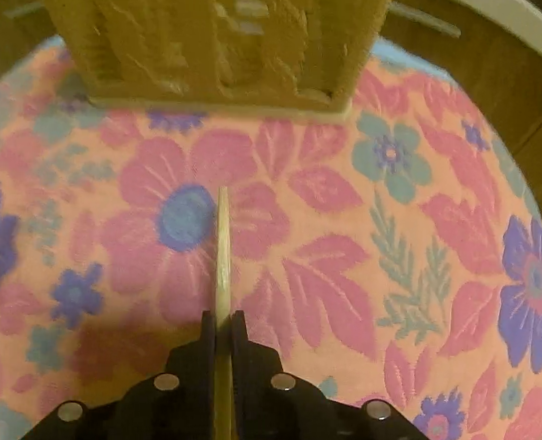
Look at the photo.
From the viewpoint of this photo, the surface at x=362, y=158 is 0.184 m away.
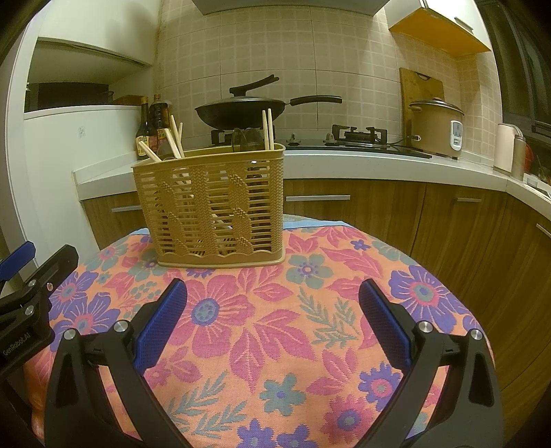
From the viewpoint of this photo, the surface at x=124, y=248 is 0.306 m away.
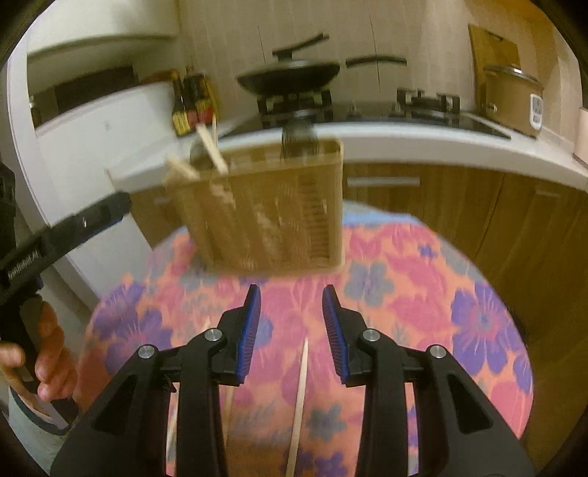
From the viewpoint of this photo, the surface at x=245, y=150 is 0.243 m away.
